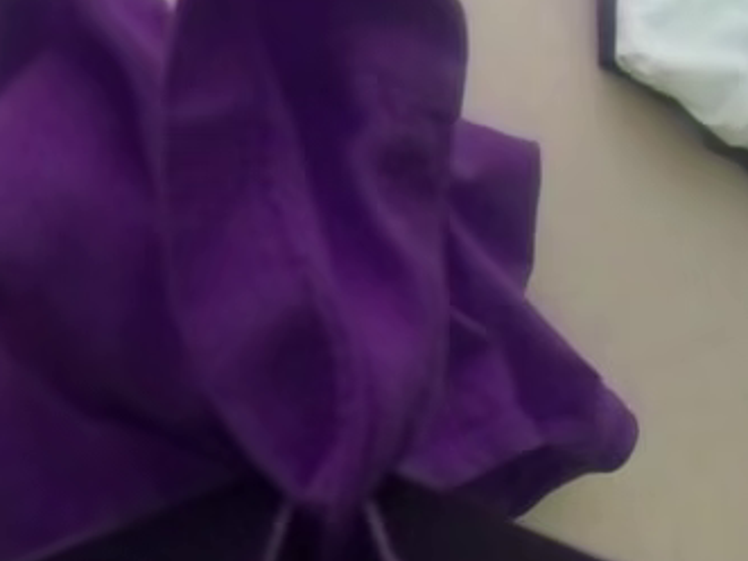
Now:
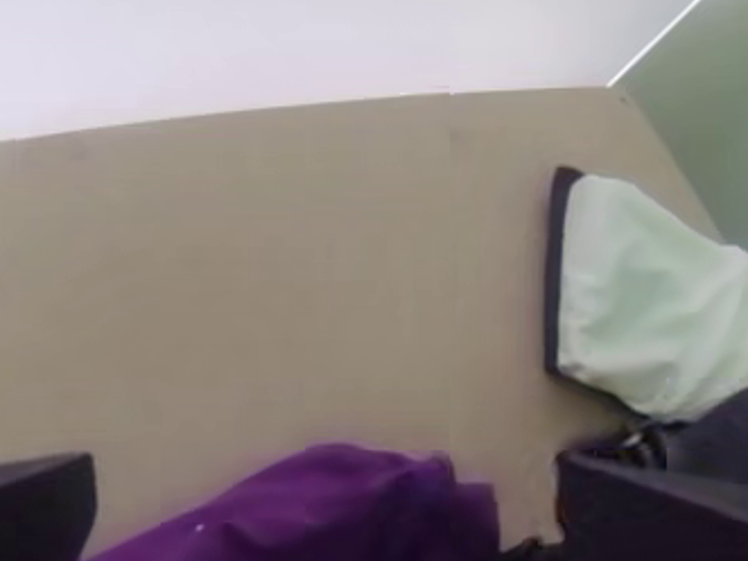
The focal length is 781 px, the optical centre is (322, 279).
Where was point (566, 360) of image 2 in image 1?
[625, 50]
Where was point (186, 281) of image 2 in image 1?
out of view
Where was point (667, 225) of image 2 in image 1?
out of view
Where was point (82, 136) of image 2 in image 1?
out of view
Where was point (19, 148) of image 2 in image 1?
out of view
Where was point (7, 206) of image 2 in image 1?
out of view
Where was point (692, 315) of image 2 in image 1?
out of view
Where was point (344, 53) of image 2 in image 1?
out of view
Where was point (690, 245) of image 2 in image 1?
out of view
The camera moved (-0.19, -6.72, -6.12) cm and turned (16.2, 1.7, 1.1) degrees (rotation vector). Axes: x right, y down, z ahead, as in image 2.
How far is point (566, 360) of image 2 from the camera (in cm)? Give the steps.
Match in image 1: (625, 50)
Lens distortion: too large to triangulate
Depth by eye ≈ 48.9 cm
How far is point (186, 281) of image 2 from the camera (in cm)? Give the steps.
Match in image 1: out of view, so can't triangulate
Depth by eye ≈ 43.0 cm
